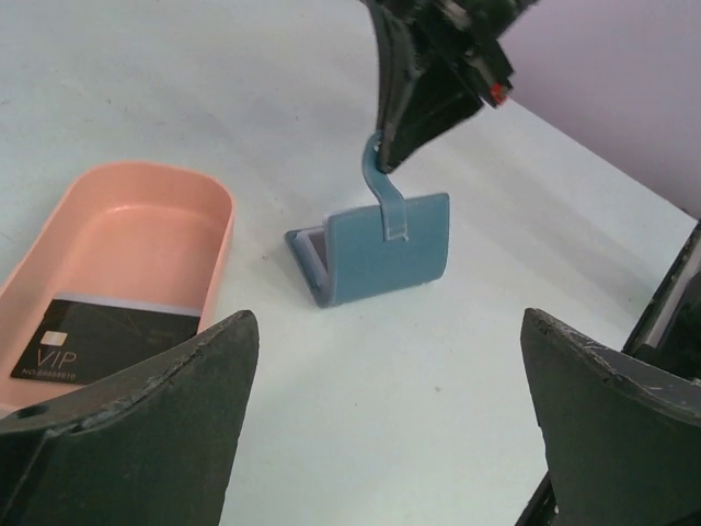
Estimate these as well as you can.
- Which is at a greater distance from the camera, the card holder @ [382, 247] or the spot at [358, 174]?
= spot at [358, 174]
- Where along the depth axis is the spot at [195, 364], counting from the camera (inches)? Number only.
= 4.2
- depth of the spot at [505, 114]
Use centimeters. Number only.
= 65.8
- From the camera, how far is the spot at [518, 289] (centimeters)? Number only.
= 40.8
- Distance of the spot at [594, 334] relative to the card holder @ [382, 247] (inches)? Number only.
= 8.3
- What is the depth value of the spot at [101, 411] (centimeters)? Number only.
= 7.8
